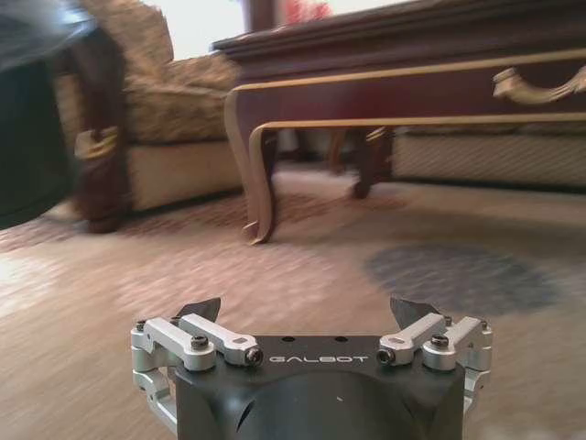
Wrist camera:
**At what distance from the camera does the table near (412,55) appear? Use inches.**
approximately 25.4 inches

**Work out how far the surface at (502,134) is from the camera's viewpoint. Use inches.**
approximately 68.2 inches

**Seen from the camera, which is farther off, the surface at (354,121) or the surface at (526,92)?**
the surface at (354,121)

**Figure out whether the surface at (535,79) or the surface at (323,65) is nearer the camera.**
the surface at (535,79)

